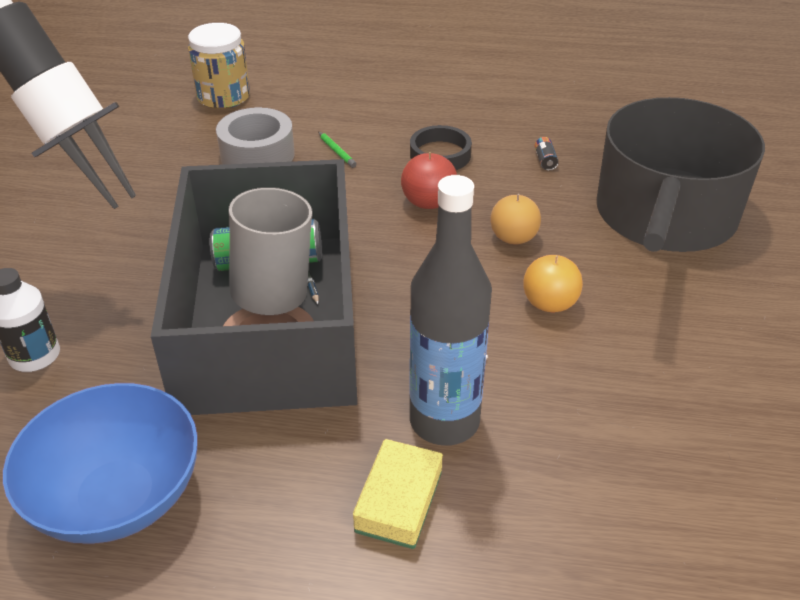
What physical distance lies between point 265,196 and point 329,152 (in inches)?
13.83

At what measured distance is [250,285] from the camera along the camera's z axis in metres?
0.99

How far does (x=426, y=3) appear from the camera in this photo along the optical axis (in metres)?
1.73

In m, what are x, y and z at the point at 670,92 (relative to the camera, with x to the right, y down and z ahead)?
(0.446, -0.342, 1.474)

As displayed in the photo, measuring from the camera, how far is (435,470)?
0.87m

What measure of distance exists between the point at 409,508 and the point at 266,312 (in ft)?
0.97

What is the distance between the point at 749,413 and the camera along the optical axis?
3.156 feet

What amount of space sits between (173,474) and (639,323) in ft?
1.84

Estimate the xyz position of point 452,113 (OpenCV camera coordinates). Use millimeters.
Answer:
(84, -298, 1426)

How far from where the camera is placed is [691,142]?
4.152ft

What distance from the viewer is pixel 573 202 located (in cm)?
124.7

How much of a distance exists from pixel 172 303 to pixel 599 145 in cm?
71.9

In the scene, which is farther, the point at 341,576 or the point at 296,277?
the point at 296,277

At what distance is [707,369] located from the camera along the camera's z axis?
3.314ft

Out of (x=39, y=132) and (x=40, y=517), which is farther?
(x=39, y=132)

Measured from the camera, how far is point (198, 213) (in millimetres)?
1139

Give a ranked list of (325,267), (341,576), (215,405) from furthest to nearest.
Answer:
(325,267) → (215,405) → (341,576)
